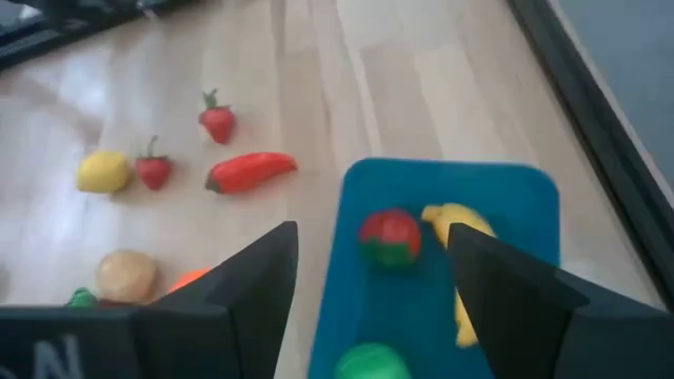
Q1. Which way across the photo must the yellow lemon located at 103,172 be dragged so that it reaches the red strawberry located at 216,117? Answer right or left. Answer in JSON.
A1. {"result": "right"}

Q2. If the yellow lemon located at 103,172 marks the destination, how far should the tan potato located at 127,268 travel left/right, up/down and forward/back as the camera sees it? Report lengths in cm. A rough figure will do. Use signs: + is left and down and forward. Answer in JSON.
A2. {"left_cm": 6, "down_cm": -9, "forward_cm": 5}

Q3. For reaching the tan potato, does the red strawberry located at 216,117 go up or down in the picture? Answer in JSON.
A3. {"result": "down"}

